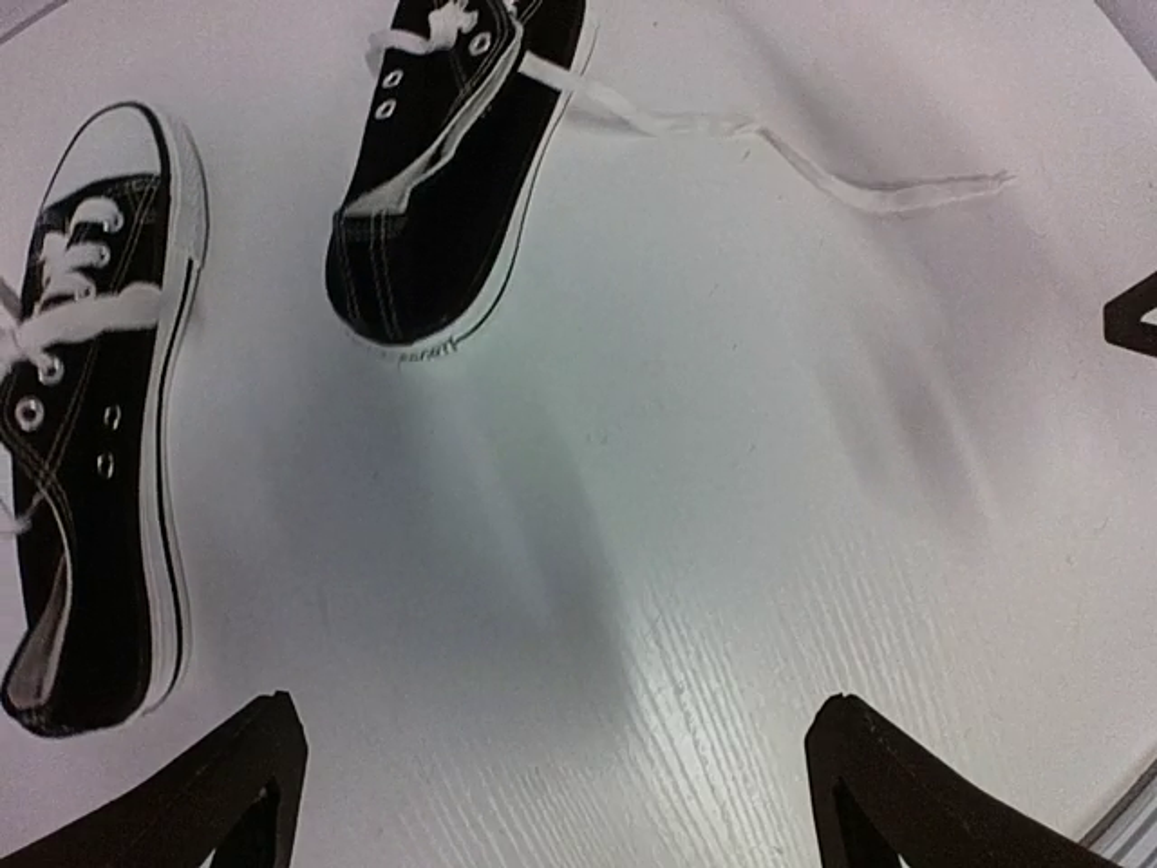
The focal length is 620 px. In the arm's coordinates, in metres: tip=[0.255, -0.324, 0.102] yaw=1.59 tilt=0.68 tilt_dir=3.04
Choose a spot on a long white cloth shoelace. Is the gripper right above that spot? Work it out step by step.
Long white cloth shoelace: pixel (893, 198)
Going straight down, the gripper lands at: (533, 649)
Gap right in the picture ~ 0.163 m
Gap up in the picture ~ 0.186 m
Picture right, in the arm's axes = (cos(yaw), sin(yaw)) = (cos(1.59), sin(1.59)) = (-0.019, 1.000)
Picture up, in the arm's axes = (-sin(yaw), cos(yaw)) = (-1.000, -0.019)
Move = gap right * picture right + gap up * picture up = 0.163 * (-0.019, 1.000) + 0.186 * (-1.000, -0.019) = (-0.189, 0.159) m
Target = tip + move = (0.255, -0.324) + (-0.189, 0.159) = (0.066, -0.165) m
Length of the move = sqrt((-0.189)**2 + 0.159**2) = 0.247 m
Lined up (within 0.02 m)? 0.247 >= 0.02, so no
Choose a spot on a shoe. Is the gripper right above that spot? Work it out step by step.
Shoe: pixel (98, 311)
Going straight down, the gripper lands at: (533, 649)
Gap right in the picture ~ -0.130 m
Gap up in the picture ~ 0.092 m
Picture right, in the arm's axes = (cos(yaw), sin(yaw)) = (cos(1.59), sin(1.59)) = (-0.019, 1.000)
Picture up, in the arm's axes = (-sin(yaw), cos(yaw)) = (-1.000, -0.019)
Move = gap right * picture right + gap up * picture up = -0.130 * (-0.019, 1.000) + 0.092 * (-1.000, -0.019) = (-0.090, -0.132) m
Target = tip + move = (0.255, -0.324) + (-0.090, -0.132) = (0.165, -0.456) m
Length of the move = sqrt((-0.090)**2 + (-0.132)**2) = 0.160 m
Lined up (within 0.02 m)? 0.160 >= 0.02, so no
